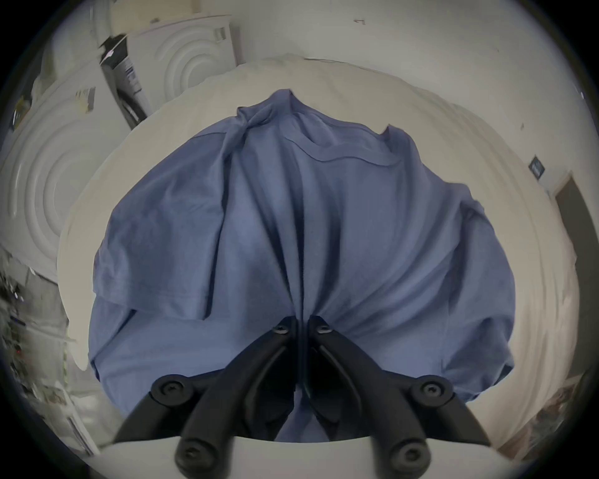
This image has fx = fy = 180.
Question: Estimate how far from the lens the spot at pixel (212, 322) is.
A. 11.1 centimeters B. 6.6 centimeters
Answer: A

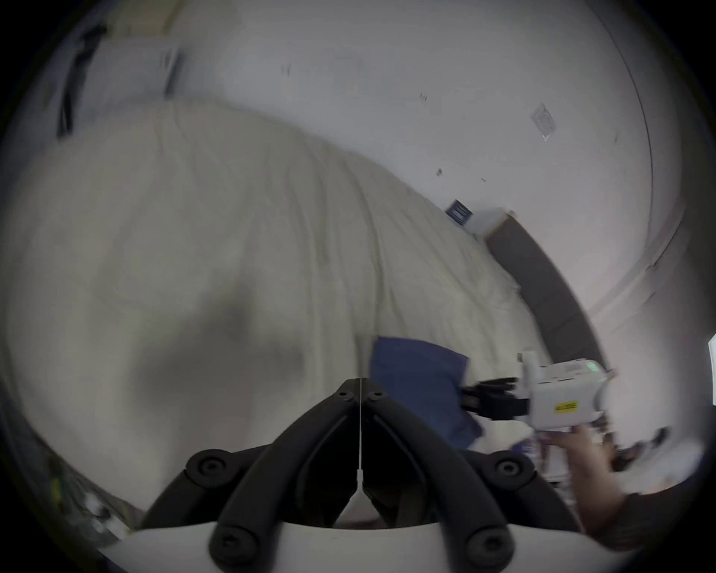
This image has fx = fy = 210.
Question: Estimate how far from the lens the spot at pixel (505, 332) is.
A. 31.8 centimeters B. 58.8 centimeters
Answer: B

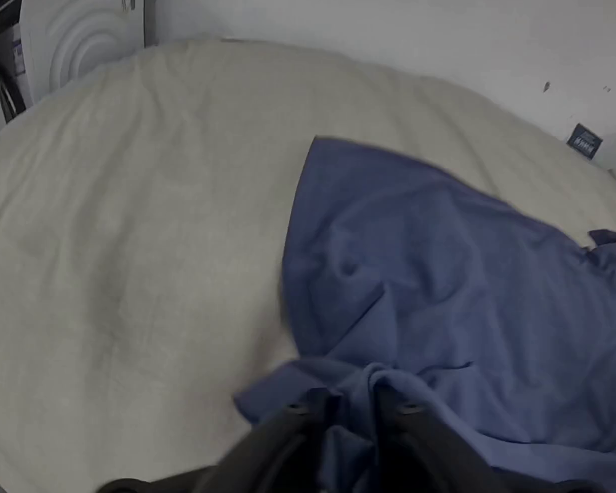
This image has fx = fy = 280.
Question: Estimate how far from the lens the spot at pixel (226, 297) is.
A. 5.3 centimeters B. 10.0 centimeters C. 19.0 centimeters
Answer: C

